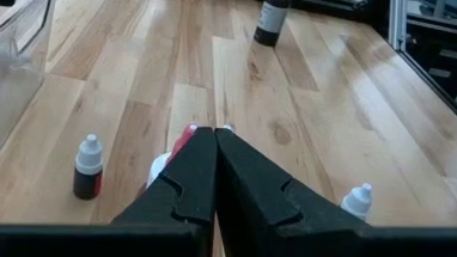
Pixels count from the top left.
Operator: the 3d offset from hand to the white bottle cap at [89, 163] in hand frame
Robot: 2.9in left, 3.2in down, 4.9in forward
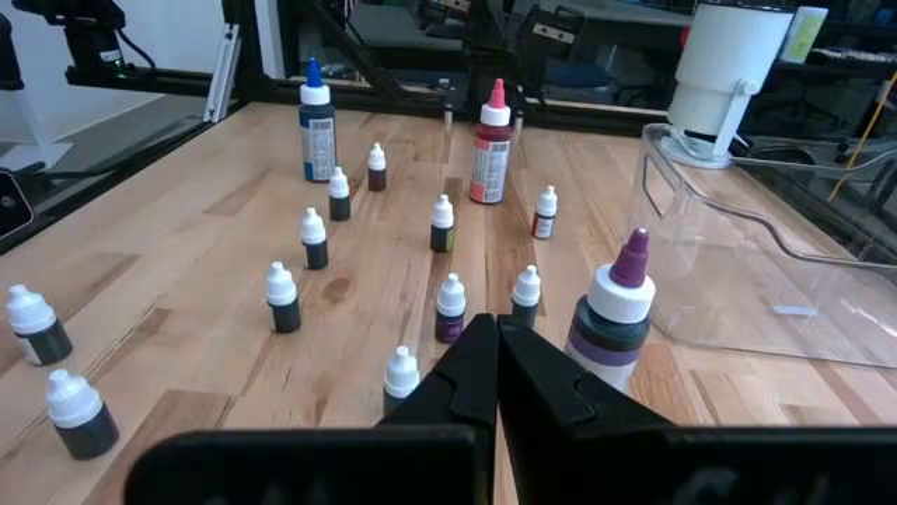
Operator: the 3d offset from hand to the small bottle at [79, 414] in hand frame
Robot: 6.8in left, 3.1in down, 2.4in forward
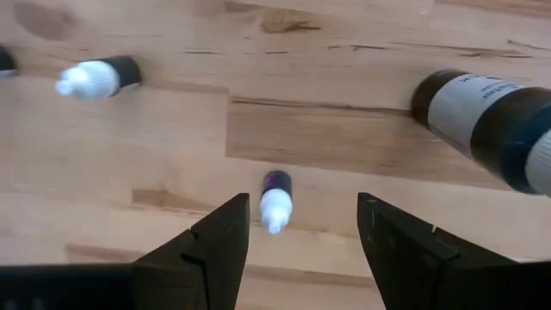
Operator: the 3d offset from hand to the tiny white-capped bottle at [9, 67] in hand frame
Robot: 6.3in left, 1.9in up, 2.5in forward
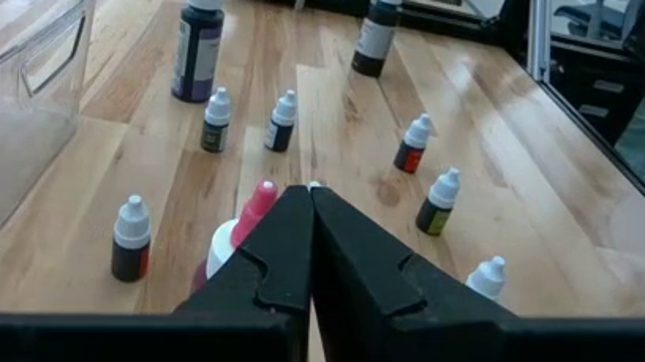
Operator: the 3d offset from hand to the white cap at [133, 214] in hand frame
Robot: 3.0in left, 2.7in down, 4.7in forward
